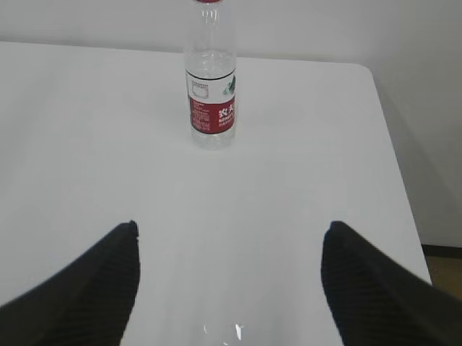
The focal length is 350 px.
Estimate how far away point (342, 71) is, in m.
0.63
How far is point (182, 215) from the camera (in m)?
0.43
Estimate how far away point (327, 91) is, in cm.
59.3
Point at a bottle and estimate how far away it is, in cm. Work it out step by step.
Position in the image: (209, 50)
Edge pixels: (186, 74), (234, 74)
Span in pixels = 234 - 186 = 48 px
Real span: about 5.7 cm
Depth = focal length * real span / span in pixels = 350 * 5.7 / 48 = 41.6 cm
